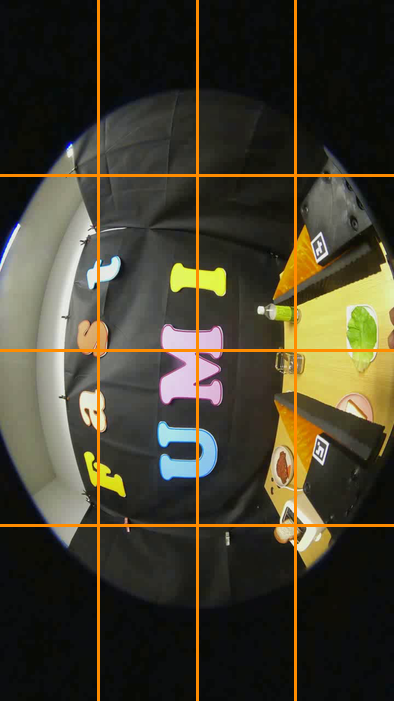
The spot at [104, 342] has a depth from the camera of 0.81 m.
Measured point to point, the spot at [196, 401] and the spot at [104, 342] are 0.62 m apart.
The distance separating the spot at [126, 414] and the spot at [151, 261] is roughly 0.81 m.
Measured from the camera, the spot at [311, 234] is 0.06 m away.
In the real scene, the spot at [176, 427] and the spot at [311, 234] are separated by 0.86 m, point to point.
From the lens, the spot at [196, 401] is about 0.79 m away.
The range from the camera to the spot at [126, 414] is 0.76 m.
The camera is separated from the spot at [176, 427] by 0.77 m.
